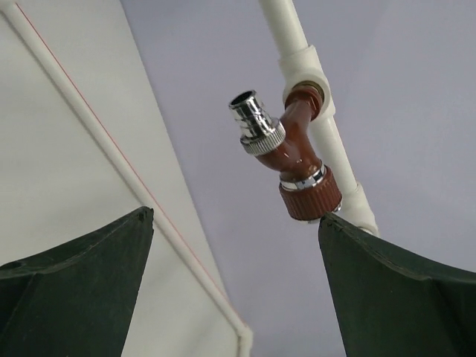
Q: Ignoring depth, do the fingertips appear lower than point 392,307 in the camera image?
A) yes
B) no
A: B
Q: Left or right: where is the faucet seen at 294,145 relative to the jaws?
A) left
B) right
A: B
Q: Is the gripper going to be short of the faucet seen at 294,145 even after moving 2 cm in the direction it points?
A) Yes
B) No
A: A
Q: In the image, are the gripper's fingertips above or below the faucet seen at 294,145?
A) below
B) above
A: A
